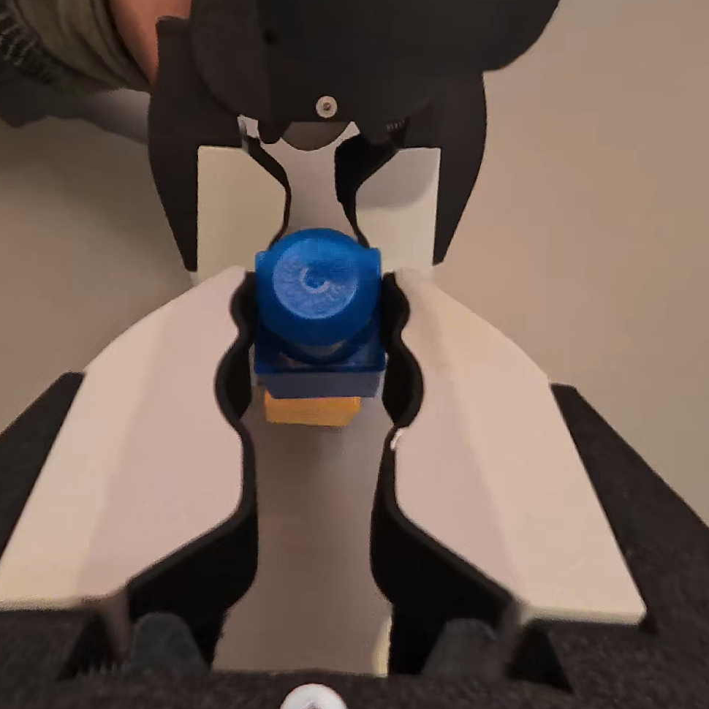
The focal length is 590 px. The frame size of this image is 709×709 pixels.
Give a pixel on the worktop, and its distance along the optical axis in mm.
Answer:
(680, 73), 350 mm

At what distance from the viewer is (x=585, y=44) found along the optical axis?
0.355m

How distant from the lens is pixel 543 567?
2.73 inches

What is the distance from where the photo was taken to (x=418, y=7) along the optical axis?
76 mm

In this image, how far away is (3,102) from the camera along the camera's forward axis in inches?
13.40

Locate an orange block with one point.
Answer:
(311, 410)

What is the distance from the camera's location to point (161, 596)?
6.6 centimetres

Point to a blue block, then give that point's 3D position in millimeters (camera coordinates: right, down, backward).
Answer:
[316, 320], at (-8, -8, -120)

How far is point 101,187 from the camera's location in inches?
12.74
